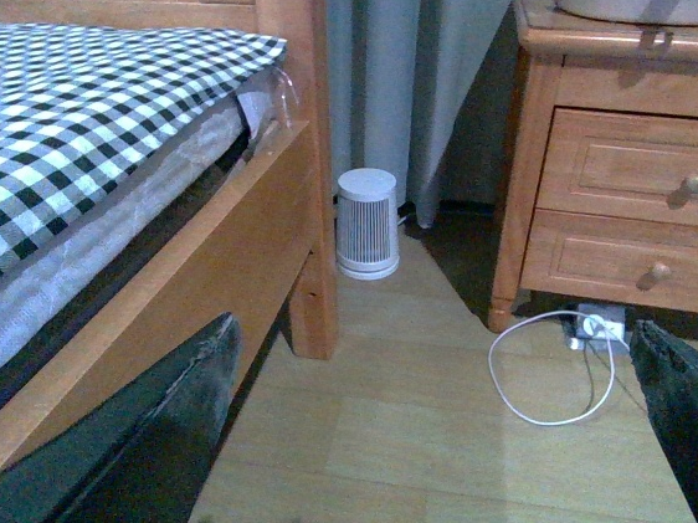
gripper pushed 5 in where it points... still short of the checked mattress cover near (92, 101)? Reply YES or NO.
YES
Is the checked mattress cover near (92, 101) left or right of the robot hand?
Left
